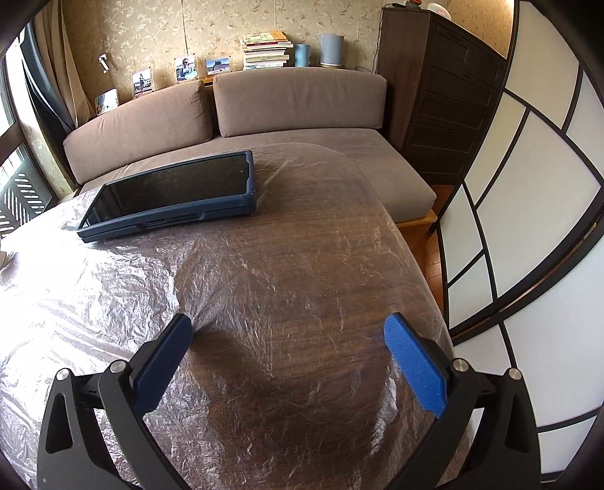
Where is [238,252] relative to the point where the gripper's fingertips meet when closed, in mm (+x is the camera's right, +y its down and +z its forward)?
(-33, -38, 6)

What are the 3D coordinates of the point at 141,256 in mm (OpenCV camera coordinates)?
(-100, 1, 132)

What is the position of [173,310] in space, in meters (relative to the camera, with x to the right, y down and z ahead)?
(-0.064, 0.030, 0.112)

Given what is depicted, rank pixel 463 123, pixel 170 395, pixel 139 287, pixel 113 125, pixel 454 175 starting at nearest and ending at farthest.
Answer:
pixel 170 395 < pixel 139 287 < pixel 113 125 < pixel 463 123 < pixel 454 175

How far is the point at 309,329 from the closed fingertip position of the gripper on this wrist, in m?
0.02

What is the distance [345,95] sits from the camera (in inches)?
39.36

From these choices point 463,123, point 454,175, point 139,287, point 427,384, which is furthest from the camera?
point 454,175

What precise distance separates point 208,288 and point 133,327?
52mm

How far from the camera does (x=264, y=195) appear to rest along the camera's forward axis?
16.3 centimetres

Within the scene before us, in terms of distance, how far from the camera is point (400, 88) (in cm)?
96.9

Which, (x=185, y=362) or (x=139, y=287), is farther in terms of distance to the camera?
(x=139, y=287)

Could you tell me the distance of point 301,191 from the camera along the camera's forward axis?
16.6cm

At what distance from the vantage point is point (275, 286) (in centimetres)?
12.2

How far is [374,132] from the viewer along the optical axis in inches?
45.42

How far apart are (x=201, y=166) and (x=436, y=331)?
7.77 inches

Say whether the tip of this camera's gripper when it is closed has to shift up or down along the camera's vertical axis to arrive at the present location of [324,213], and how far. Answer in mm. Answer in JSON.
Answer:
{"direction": "up", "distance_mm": 64}

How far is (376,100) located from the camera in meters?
1.03

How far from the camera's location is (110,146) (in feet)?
2.85

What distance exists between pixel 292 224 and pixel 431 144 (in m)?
1.49

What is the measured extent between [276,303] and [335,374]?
46mm

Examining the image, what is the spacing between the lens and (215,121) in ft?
3.45

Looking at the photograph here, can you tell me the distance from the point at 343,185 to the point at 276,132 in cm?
109.5

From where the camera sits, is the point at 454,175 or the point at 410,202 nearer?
the point at 410,202

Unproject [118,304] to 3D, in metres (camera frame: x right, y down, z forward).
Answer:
(-0.107, 0.031, 0.112)

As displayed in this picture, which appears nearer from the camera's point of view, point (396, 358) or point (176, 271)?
point (396, 358)

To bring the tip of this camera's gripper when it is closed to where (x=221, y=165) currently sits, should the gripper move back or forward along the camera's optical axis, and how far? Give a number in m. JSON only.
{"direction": "forward", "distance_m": 0.035}

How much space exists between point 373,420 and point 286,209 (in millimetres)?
136
